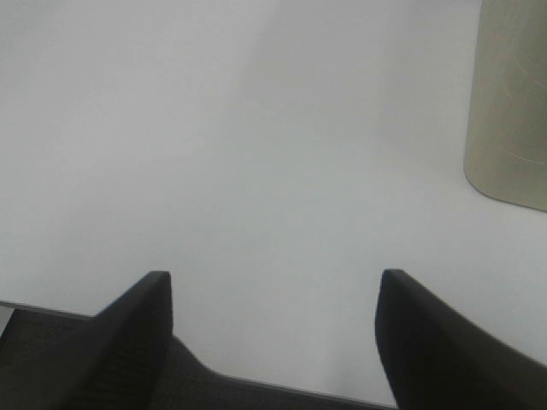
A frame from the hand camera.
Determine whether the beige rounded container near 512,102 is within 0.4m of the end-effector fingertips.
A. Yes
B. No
A. Yes
